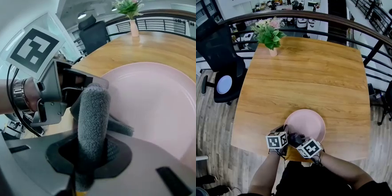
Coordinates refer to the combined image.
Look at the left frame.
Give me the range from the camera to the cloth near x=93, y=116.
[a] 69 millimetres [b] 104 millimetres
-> [a] 69 millimetres
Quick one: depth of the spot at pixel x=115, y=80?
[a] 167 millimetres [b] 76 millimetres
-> [a] 167 millimetres
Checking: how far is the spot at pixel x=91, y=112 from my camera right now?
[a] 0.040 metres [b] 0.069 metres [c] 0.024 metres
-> [b] 0.069 metres
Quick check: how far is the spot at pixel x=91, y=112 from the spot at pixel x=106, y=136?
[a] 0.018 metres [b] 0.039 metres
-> [b] 0.039 metres
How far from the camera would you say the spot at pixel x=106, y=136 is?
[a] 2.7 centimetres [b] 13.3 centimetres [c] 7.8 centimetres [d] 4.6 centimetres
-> [c] 7.8 centimetres
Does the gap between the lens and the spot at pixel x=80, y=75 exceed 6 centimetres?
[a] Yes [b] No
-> [a] Yes
